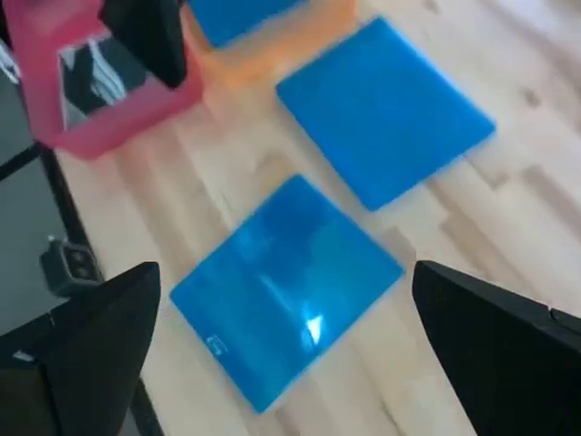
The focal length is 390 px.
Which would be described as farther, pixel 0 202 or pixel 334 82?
pixel 0 202

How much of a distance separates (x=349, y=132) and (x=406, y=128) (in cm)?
5.3

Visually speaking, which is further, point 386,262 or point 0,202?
point 0,202

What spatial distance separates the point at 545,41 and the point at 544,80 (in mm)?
43

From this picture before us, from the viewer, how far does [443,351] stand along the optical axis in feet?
0.317

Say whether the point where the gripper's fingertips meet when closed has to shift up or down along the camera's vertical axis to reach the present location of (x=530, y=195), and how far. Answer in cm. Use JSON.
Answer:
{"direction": "up", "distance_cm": 3.7}

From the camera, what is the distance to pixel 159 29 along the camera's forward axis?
0.168 m

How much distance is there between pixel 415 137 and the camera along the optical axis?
37.8 centimetres

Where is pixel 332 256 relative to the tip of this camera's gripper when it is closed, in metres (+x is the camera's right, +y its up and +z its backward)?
(0.035, -0.016, -0.247)

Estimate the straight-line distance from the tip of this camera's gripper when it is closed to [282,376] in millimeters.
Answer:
251

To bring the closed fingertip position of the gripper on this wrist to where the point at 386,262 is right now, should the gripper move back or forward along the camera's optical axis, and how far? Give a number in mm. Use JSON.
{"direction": "forward", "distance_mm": 238}

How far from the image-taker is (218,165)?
41.2 centimetres

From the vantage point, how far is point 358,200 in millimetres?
375

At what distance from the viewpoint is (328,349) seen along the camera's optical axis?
342 mm

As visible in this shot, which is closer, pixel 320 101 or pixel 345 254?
pixel 345 254

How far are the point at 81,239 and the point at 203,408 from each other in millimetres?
222

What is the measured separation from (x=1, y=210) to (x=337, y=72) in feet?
5.281

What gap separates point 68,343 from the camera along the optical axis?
0.197 ft

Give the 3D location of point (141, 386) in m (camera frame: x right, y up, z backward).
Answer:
(-0.140, -0.158, -0.358)

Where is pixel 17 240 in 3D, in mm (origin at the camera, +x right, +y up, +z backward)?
(-1047, -86, -1419)

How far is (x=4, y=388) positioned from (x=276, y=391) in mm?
310

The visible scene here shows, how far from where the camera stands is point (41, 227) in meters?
1.419

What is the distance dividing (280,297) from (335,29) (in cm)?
29.5

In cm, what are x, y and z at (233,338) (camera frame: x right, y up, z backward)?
(-5.2, -10.7, -34.8)

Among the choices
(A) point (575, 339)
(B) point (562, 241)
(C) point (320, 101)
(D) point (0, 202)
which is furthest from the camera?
(D) point (0, 202)

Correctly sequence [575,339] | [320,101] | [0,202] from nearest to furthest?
1. [575,339]
2. [320,101]
3. [0,202]

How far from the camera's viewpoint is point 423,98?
0.388 meters
